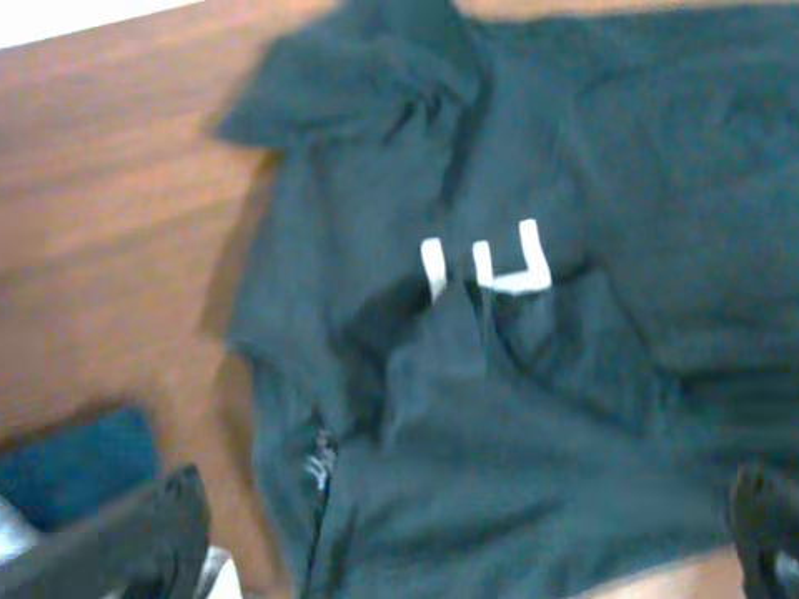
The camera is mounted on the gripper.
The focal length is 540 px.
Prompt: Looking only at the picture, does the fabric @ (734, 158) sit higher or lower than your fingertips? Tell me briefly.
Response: In the picture, the fabric @ (734, 158) appears higher than the fingertips.

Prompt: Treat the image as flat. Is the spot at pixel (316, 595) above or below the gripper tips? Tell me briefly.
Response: The spot at pixel (316, 595) appears below the gripper tips in the image.

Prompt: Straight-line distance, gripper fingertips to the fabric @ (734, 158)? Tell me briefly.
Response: The gap between the jaw tips and the fabric @ (734, 158) is about 37.7 cm.

